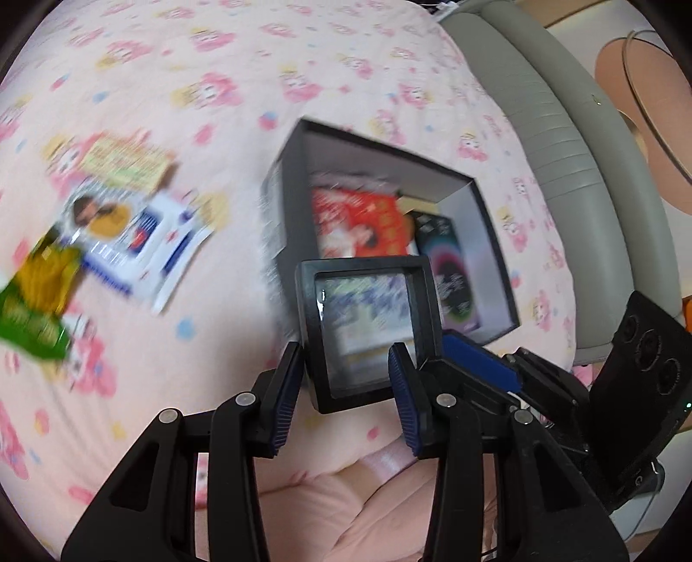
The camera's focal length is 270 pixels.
What distance is pixel column 350, row 172 from the camera at?
=> 299 mm
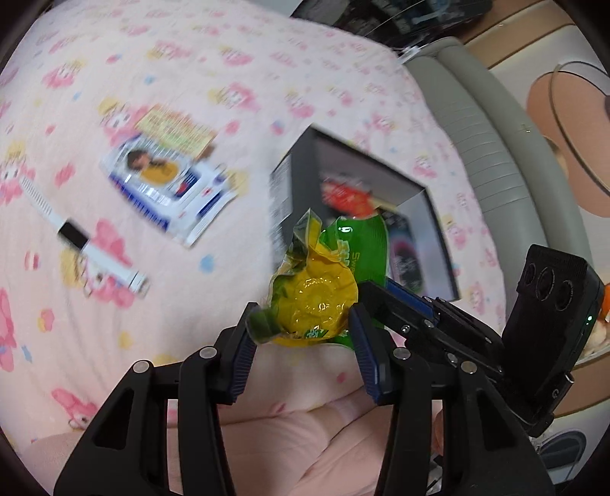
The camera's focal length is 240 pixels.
What distance is pixel column 265, row 277 from the camera at?
=> 272 mm
